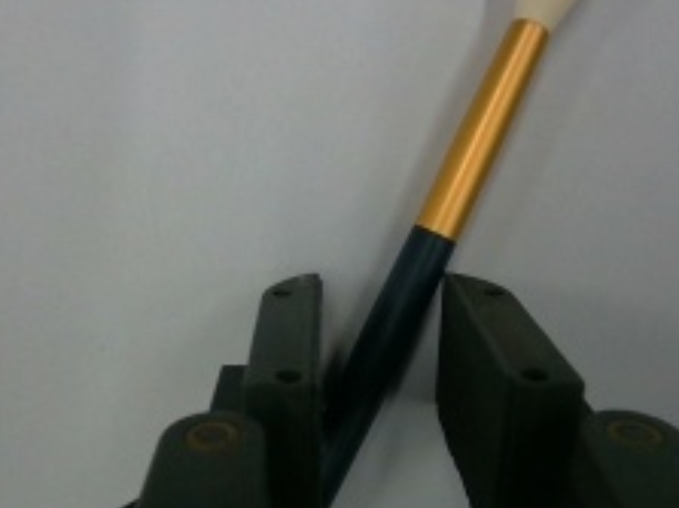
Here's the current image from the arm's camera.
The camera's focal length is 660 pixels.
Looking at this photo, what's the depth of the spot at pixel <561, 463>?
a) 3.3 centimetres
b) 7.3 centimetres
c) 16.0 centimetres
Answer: b
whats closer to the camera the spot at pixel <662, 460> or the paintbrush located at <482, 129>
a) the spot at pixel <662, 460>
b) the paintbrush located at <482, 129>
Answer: a
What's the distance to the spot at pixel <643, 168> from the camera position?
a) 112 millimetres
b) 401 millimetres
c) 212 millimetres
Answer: a
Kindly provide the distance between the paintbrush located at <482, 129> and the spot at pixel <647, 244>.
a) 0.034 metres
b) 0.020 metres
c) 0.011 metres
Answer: a
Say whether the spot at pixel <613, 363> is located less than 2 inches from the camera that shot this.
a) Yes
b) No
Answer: b
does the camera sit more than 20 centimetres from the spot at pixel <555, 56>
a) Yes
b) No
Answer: b
